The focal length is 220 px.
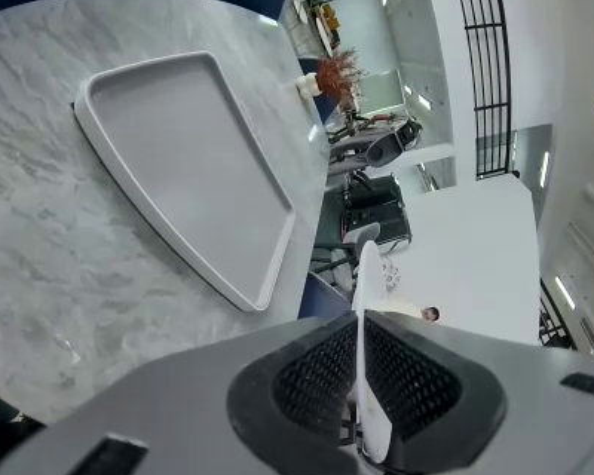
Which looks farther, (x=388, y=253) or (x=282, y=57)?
(x=388, y=253)

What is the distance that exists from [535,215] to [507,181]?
7.641 ft

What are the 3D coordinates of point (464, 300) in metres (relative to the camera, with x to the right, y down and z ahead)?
(2.118, 0.925, 2.419)

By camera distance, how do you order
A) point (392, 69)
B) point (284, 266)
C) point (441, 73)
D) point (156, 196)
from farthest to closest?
point (392, 69) → point (441, 73) → point (284, 266) → point (156, 196)

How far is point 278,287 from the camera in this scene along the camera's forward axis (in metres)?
0.492

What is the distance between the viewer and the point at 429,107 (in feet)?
12.433

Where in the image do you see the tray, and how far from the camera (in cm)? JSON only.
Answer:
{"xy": [184, 166], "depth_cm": 31.0}

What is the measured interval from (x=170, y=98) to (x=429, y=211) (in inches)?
165.22

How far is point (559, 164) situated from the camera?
8.529 ft

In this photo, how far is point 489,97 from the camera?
101.36 inches

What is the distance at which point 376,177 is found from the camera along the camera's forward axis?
157.17 inches

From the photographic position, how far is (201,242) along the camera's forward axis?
324 mm

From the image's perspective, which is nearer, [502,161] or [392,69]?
[502,161]

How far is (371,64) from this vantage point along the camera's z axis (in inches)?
186.66

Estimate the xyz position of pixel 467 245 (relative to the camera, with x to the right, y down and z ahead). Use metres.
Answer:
(2.575, 0.215, 2.837)

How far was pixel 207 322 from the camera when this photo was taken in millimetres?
319

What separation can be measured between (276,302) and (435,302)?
2936 millimetres

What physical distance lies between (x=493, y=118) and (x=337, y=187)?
3.412 m
